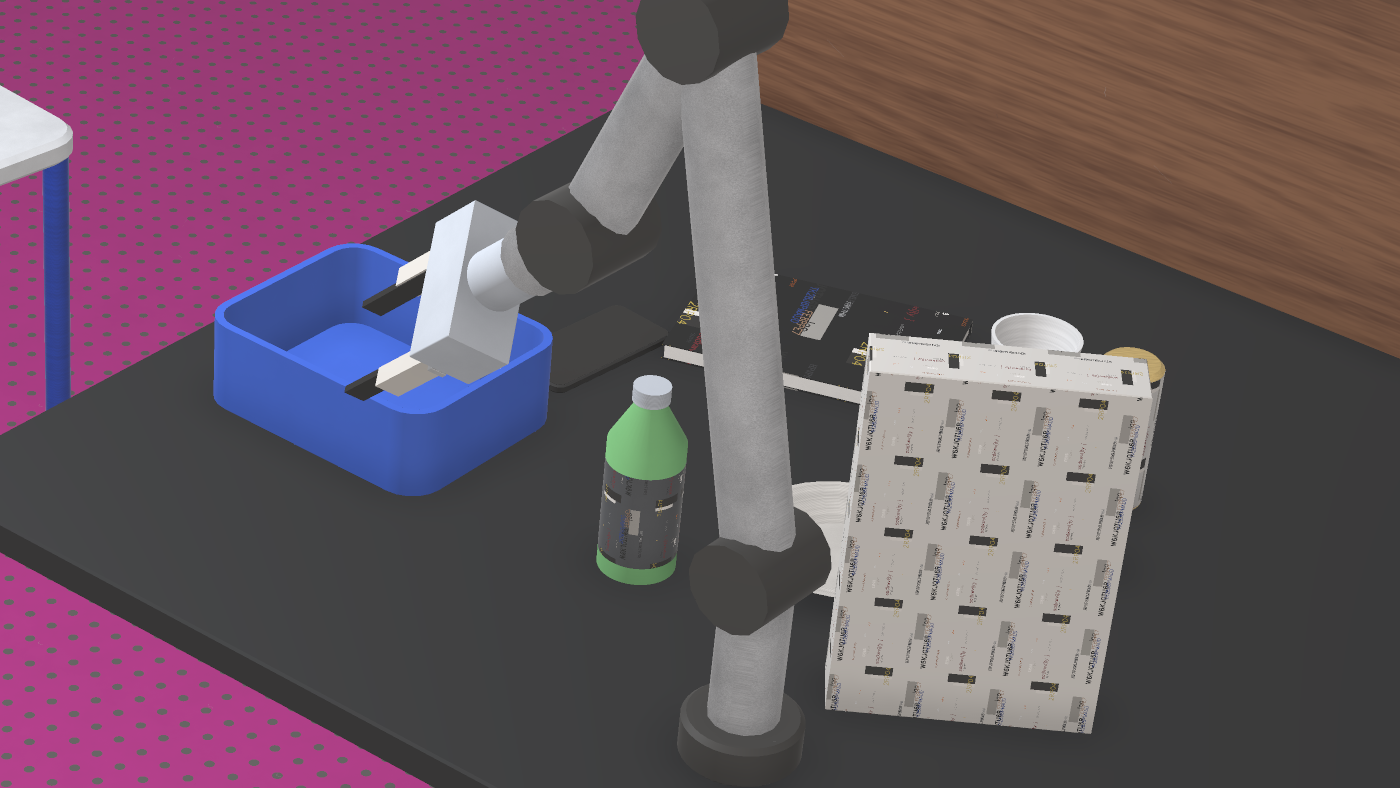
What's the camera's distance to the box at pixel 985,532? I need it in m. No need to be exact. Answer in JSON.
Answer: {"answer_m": 2.5}
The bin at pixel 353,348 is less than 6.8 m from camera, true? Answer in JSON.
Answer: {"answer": true}
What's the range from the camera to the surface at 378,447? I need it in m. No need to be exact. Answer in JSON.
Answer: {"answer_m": 2.8}
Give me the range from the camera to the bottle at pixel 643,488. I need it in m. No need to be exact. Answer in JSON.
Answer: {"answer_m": 2.6}
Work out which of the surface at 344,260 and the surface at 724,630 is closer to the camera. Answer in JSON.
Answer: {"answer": "surface at 724,630"}
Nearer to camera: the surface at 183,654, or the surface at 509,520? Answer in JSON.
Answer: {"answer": "surface at 509,520"}
